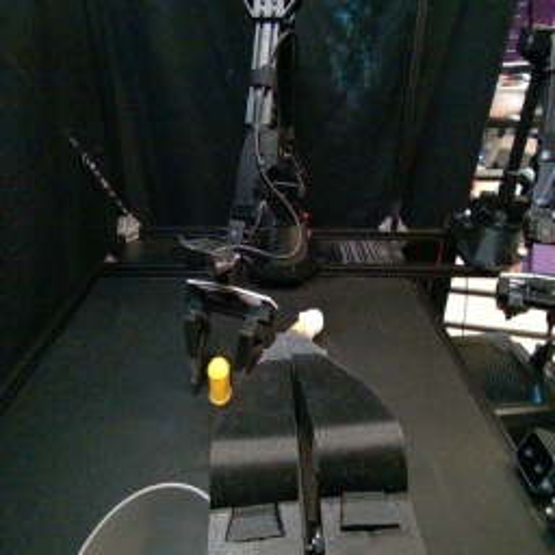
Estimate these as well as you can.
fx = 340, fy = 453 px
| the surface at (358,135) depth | 979 mm. |
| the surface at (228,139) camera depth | 989 mm. |
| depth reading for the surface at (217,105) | 960 mm. |
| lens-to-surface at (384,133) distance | 975 mm. |
